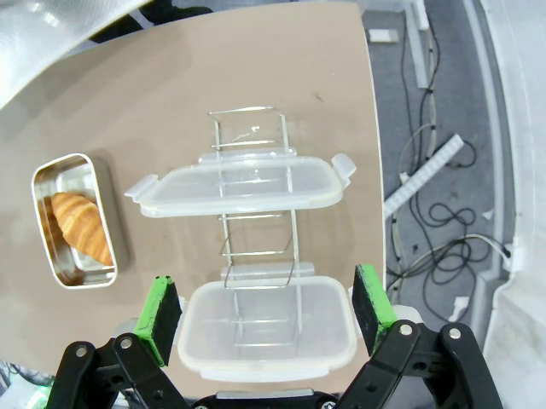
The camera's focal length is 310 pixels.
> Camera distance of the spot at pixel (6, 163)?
16.3 inches.
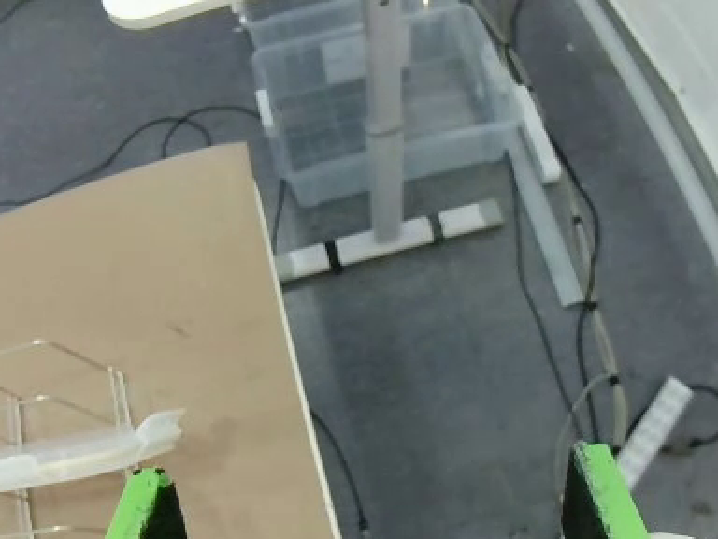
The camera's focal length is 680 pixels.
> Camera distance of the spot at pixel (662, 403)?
50.1 inches.
